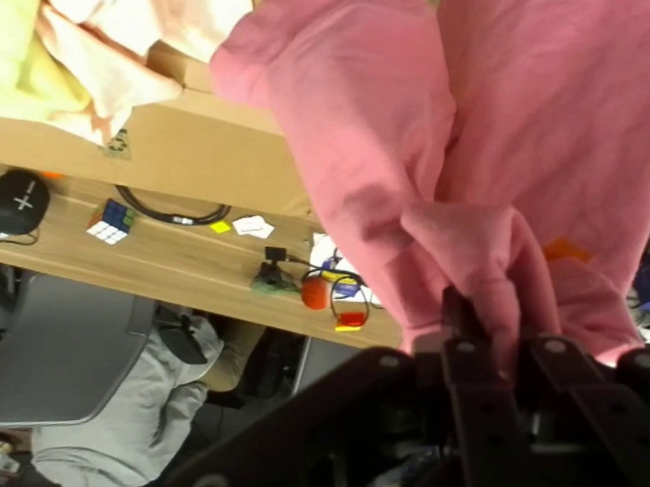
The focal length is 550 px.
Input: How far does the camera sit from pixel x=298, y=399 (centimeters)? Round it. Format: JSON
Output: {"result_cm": 11}
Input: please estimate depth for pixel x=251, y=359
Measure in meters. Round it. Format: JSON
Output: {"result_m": 2.68}
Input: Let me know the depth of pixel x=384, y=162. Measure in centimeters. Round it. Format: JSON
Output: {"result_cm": 18}
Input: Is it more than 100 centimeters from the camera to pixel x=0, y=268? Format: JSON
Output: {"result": true}
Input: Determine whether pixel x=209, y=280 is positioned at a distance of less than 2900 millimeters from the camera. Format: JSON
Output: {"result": true}
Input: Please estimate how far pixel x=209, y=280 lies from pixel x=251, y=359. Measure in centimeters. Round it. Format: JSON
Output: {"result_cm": 140}
